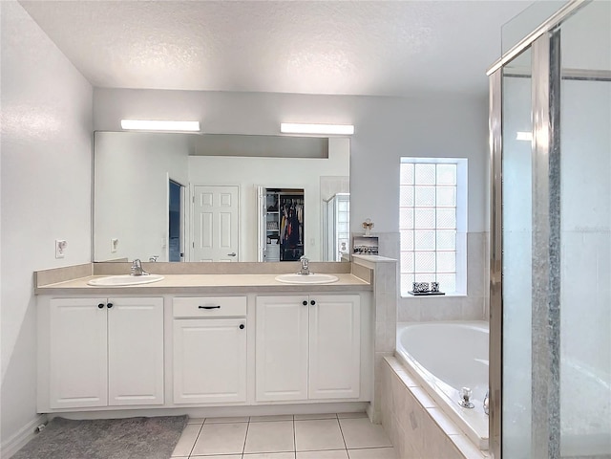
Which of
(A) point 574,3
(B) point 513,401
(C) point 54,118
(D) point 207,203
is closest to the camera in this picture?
(A) point 574,3

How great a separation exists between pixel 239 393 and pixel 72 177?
1880mm

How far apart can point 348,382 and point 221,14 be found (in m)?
2.28

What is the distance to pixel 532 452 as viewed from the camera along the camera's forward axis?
0.99 metres

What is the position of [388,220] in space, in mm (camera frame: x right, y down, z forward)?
(695, -76, 2770)

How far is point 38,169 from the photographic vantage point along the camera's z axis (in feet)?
6.38

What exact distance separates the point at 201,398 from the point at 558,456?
1.84 metres

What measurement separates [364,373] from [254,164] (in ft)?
5.79

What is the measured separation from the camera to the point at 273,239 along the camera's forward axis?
2713mm

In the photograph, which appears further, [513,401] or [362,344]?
[362,344]

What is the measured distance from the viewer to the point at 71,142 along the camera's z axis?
2301 mm

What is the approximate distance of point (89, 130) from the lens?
256 centimetres

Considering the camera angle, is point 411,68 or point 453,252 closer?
point 411,68

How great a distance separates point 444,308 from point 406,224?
0.79 meters

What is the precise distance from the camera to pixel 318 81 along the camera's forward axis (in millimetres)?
2480

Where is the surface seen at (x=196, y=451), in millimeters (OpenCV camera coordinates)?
(-601, 1221, 1809)

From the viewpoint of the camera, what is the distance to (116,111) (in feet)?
8.56

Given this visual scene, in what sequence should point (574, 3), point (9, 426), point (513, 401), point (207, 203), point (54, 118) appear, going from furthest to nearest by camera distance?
point (207, 203), point (54, 118), point (9, 426), point (513, 401), point (574, 3)

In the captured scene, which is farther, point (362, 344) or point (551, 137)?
point (362, 344)

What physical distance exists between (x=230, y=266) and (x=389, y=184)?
4.88 ft

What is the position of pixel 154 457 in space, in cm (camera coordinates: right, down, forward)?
(-81, 121, 175)

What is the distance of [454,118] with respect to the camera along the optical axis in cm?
281

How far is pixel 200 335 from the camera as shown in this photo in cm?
209
